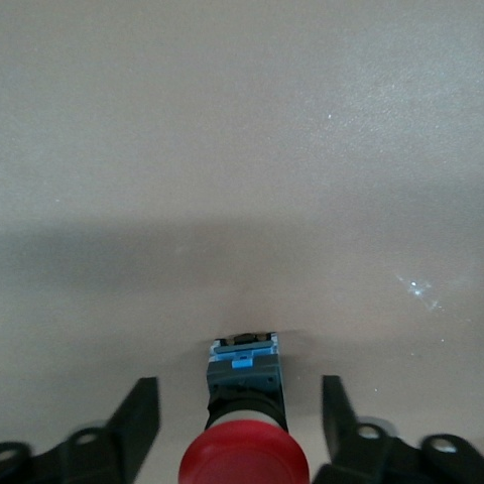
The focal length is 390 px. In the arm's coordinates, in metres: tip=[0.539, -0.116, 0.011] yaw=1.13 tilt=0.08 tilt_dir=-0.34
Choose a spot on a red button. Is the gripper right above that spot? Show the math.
Red button: pixel (242, 459)
Spot straight below the gripper: (243, 368)
Offset right in the picture ≈ 0.004 m
Offset up in the picture ≈ 0.012 m, ignoring height (the point only appears below the landing spot because of the viewpoint)
Picture right, in the arm's axes = (cos(yaw), sin(yaw)) = (cos(1.13), sin(1.13)) = (0.427, 0.904)
Picture up, in the arm's axes = (-sin(yaw), cos(yaw)) = (-0.904, 0.427)
Move = offset right × picture right + offset up × picture up = 0.004 × (0.427, 0.904) + 0.012 × (-0.904, 0.427) = (-0.009, 0.009) m
Goal = tip + move = (0.539, -0.116) + (-0.009, 0.009) = (0.530, -0.107) m
Length of the move = √((-0.009)² + 0.009²) = 0.013 m
Lined up (within 0.02 m)? 0.013 < 0.02, so yes
